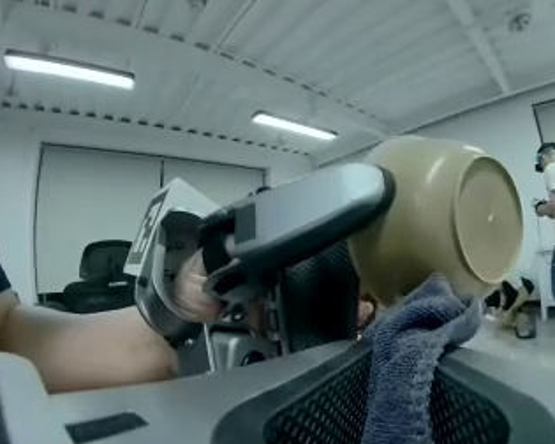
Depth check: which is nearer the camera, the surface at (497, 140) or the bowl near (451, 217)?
the bowl near (451, 217)
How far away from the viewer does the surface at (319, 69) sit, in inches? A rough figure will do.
102 in
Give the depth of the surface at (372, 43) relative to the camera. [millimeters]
2101 mm
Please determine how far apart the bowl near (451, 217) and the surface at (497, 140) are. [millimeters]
3654 mm
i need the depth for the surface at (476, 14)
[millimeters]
1446 mm
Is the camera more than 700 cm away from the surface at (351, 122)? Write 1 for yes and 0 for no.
0
